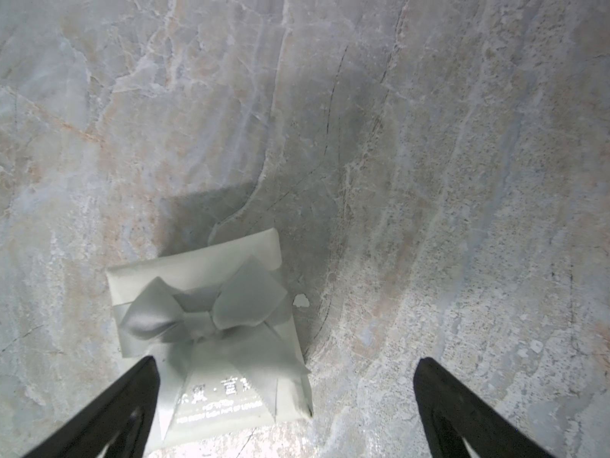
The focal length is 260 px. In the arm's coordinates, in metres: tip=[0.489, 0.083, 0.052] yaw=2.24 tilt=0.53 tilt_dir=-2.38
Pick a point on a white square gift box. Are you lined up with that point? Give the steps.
White square gift box: at (204, 306)
Where the gripper would land: (285, 363)
Error right in the picture ≈ -0.034 m
Error up in the picture ≈ 0.019 m
Picture right, in the arm's axes = (cos(yaw), sin(yaw)) = (cos(2.24), sin(2.24)) = (-0.620, 0.784)
Picture up, in the arm's axes = (-sin(yaw), cos(yaw)) = (-0.784, -0.620)
Move = error right * picture right + error up * picture up = -0.034 * (-0.620, 0.784) + 0.019 * (-0.784, -0.620) = (0.006, -0.038) m
Target = tip + move = (0.489, 0.083) + (0.006, -0.038) = (0.495, 0.045) m
Distance to move = sqrt(0.006^2 + (-0.038)^2) = 0.038 m
Lined up (within 0.02 m)? 0.038 >= 0.02, so no
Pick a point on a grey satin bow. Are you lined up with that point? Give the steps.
Grey satin bow: at (244, 339)
Where the gripper would land: (285, 363)
Error right in the picture ≈ -0.016 m
Error up in the picture ≈ 0.009 m
Picture right, in the arm's axes = (cos(yaw), sin(yaw)) = (cos(2.24), sin(2.24)) = (-0.620, 0.784)
Picture up, in the arm's axes = (-sin(yaw), cos(yaw)) = (-0.784, -0.620)
Move = error right * picture right + error up * picture up = -0.016 * (-0.620, 0.784) + 0.009 * (-0.784, -0.620) = (0.003, -0.018) m
Target = tip + move = (0.489, 0.083) + (0.003, -0.018) = (0.492, 0.065) m
Distance to move = sqrt(0.003^2 + (-0.018)^2) = 0.018 m
Lined up (within 0.02 m)? 0.018 < 0.02, so yes
